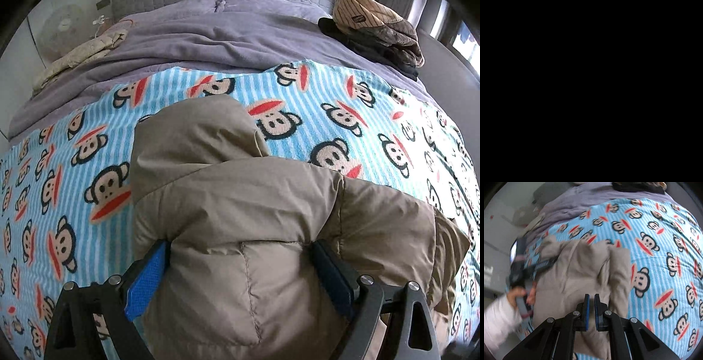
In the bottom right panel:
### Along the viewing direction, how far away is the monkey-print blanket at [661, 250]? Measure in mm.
172 millimetres

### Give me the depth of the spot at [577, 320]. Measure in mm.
69 millimetres

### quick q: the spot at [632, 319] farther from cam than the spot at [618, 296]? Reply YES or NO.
NO

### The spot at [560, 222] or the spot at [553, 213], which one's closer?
the spot at [560, 222]

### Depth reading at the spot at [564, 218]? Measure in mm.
435 millimetres

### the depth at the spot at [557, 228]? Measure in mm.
406 millimetres

